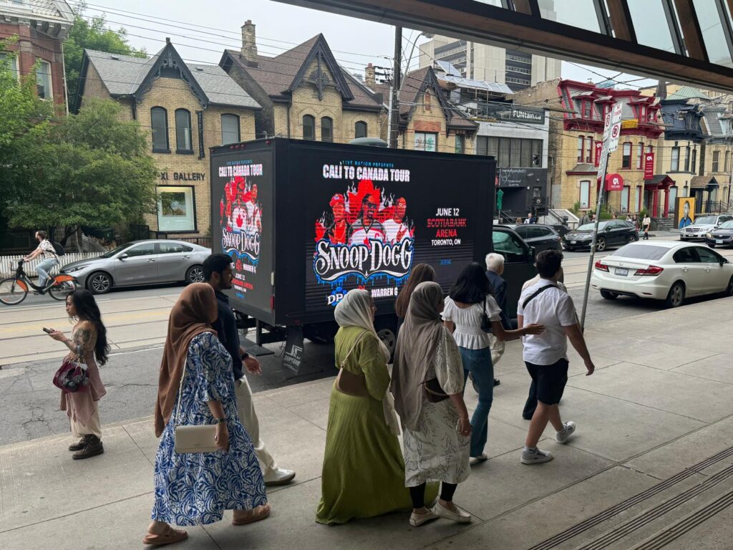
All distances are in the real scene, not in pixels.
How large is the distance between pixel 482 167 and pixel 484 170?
76 millimetres

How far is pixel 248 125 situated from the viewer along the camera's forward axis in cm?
3017

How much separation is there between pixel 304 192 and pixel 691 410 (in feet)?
16.8

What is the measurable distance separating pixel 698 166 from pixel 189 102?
49.0 metres

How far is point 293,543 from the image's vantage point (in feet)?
13.1

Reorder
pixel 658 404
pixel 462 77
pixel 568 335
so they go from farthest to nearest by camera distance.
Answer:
1. pixel 462 77
2. pixel 658 404
3. pixel 568 335

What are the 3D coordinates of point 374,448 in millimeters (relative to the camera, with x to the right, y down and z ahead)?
(50, 1163, 4035)

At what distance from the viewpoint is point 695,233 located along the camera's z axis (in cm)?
3316

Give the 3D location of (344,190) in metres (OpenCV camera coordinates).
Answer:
(-0.29, -1.11, 7.96)

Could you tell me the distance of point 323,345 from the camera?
1010 centimetres

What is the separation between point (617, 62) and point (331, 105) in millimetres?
26710

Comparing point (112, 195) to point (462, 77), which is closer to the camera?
point (112, 195)

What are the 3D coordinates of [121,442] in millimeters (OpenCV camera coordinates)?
(-2392, 1631, 5875)

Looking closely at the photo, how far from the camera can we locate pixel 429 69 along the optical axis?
3666 cm

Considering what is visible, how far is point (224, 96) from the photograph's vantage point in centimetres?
2952

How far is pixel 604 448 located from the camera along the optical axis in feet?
18.2

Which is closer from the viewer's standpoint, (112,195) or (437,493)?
(437,493)

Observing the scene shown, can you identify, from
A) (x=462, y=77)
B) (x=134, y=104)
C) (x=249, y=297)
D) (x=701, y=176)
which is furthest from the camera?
(x=701, y=176)

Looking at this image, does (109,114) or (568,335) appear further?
(109,114)

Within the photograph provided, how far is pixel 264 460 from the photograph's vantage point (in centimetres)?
475

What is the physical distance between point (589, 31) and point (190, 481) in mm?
5152

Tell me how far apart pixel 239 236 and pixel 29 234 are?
20.3 meters

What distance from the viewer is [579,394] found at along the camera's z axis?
23.6 feet
